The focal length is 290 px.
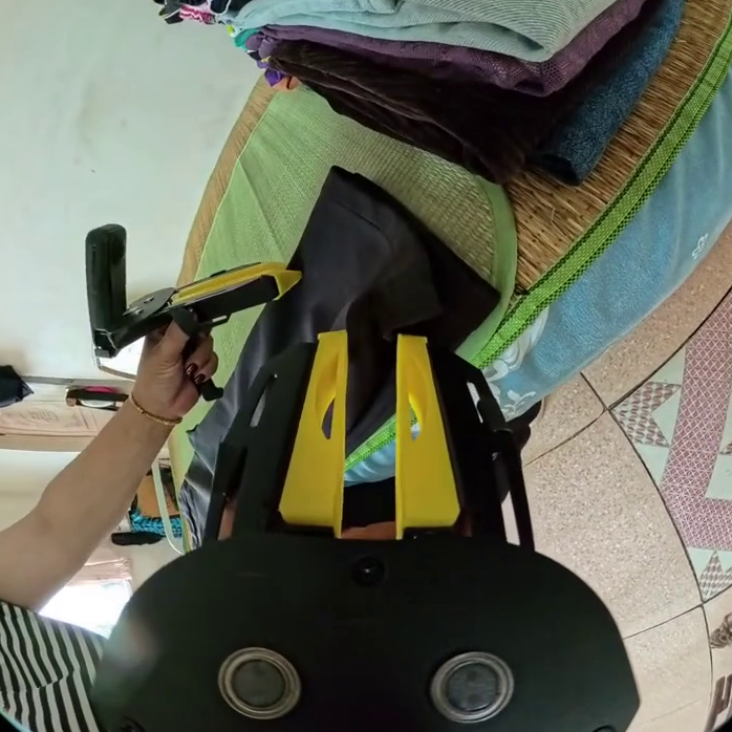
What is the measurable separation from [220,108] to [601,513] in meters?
1.48

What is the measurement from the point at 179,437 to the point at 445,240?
43.00 inches

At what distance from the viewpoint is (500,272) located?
16.1cm

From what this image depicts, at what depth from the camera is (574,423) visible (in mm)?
575

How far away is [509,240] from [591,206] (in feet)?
0.18

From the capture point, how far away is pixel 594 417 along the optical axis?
53.9 cm

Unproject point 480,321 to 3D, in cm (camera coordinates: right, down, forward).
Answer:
(7.0, -2.7, 17.1)

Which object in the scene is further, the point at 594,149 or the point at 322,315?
the point at 322,315

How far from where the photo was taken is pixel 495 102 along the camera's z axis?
0.302ft

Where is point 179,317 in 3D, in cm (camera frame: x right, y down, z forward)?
(-15.9, -3.9, 22.1)

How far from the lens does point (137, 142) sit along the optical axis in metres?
0.55

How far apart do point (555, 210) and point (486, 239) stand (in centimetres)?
4.7

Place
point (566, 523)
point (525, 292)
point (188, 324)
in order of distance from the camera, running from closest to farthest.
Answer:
1. point (525, 292)
2. point (188, 324)
3. point (566, 523)

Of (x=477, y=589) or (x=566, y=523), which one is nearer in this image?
(x=477, y=589)

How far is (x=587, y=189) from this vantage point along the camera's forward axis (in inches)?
4.67

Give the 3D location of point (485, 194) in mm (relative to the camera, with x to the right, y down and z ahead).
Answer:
(78, -111, 164)

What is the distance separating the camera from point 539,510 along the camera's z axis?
0.63 metres

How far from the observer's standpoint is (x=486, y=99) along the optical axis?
0.09 meters

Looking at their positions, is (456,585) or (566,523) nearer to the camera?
(456,585)

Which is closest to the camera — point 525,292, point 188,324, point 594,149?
point 594,149

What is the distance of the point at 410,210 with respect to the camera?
0.699 feet

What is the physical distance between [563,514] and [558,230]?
0.74m

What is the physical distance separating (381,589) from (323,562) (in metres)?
0.01
